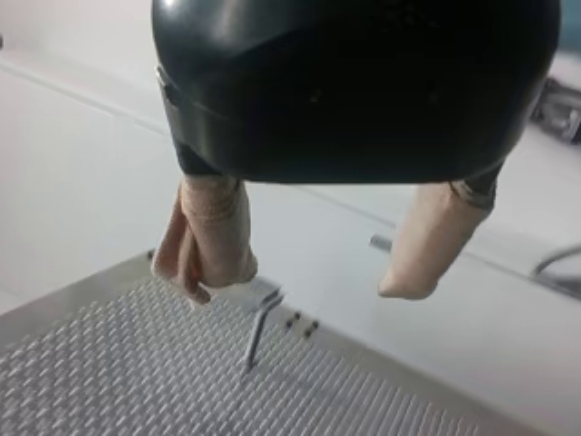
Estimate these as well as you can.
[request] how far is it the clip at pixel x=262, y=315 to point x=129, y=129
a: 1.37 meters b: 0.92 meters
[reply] b: 0.92 meters
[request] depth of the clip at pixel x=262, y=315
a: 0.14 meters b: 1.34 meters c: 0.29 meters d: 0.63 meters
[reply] d: 0.63 meters
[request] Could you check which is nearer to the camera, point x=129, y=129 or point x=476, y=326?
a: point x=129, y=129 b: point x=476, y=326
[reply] b: point x=476, y=326
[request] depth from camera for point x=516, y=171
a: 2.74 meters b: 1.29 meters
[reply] b: 1.29 meters
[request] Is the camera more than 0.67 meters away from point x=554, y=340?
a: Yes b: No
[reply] a: Yes
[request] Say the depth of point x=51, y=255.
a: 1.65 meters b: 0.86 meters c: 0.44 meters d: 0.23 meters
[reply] a: 1.65 meters
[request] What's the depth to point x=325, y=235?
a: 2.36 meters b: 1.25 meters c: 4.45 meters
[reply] b: 1.25 meters
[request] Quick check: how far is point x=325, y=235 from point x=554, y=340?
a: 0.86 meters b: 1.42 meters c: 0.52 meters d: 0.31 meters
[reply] c: 0.52 meters
